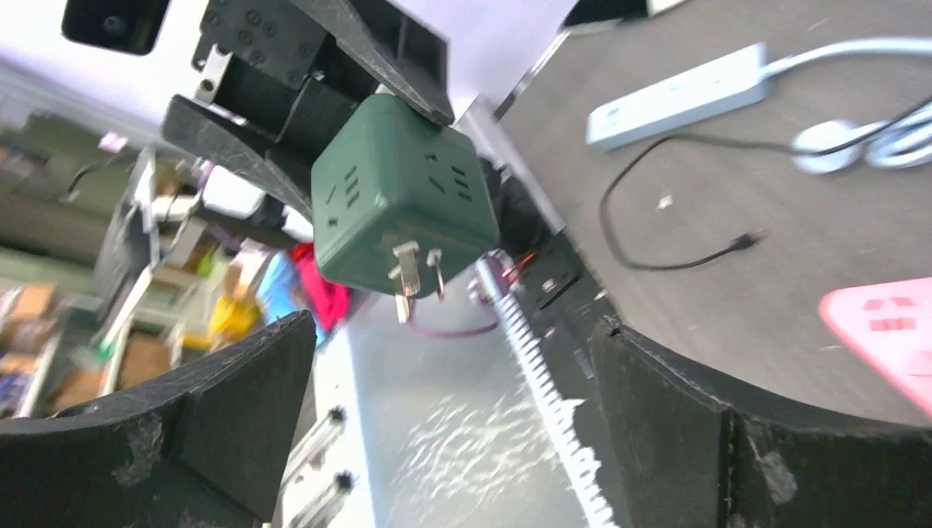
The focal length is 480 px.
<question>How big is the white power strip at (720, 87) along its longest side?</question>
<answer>0.177m.</answer>
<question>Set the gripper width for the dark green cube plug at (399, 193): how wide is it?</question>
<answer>0.070m.</answer>
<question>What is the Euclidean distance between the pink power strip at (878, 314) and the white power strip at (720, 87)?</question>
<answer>0.235m.</answer>
